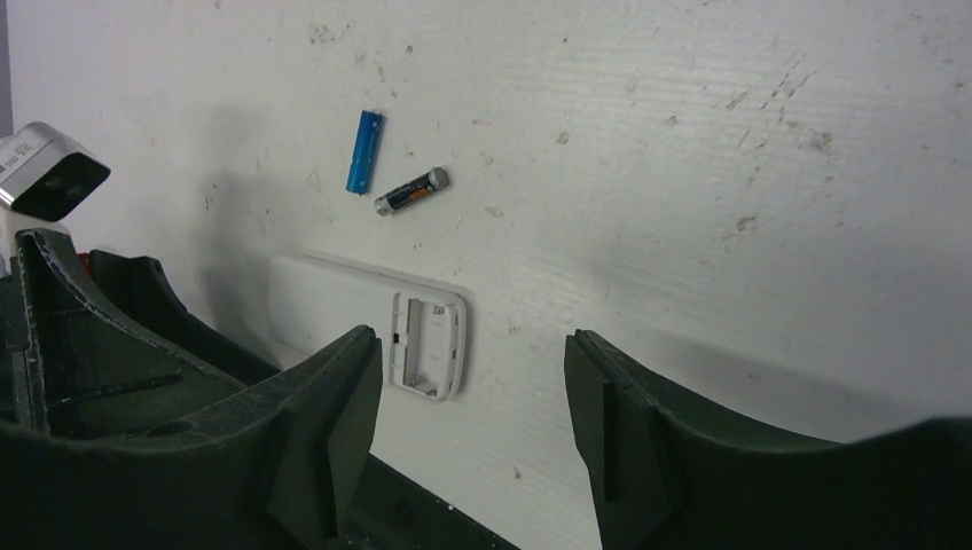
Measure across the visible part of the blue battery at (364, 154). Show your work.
True size ~ 4.2 cm
Opposite edges: (356, 193), (373, 112)
Apparent size = sqrt((373 - 356)**2 + (193 - 112)**2) = 83 px
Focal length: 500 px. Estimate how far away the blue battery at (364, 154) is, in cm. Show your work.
Distance = focal length * true size / apparent size = 500 * 4.2 / 83 = 25.3 cm
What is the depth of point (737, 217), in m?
0.18
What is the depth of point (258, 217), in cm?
32.0
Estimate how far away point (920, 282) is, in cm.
15.1
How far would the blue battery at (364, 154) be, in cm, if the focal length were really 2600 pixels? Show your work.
Distance = focal length * true size / apparent size = 2600 * 4.2 / 83 = 131.6 cm
